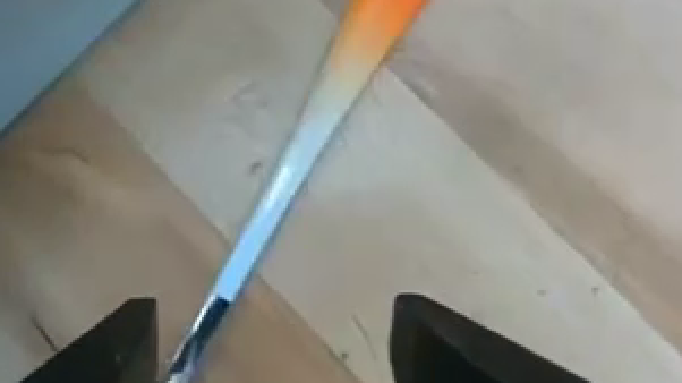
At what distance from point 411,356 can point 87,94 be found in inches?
3.16

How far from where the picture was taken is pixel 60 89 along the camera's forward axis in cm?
13.7

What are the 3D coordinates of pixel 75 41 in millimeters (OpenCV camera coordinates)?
(-49, -28, 129)

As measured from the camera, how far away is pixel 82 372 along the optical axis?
0.247 ft

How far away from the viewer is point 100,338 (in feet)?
0.28

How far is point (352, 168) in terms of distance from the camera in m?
0.14

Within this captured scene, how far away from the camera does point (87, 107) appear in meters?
0.14

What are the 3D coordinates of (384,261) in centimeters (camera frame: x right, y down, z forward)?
(0.7, 1.3, 13.7)

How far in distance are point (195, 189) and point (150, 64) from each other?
2.6 centimetres

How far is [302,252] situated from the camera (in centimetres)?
13.6

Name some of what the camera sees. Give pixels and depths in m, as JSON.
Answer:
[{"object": "orange-handled spoon", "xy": [329, 100], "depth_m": 0.138}]

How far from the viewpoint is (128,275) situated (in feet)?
0.44

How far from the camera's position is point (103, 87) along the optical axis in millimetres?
137

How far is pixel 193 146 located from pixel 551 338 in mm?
73
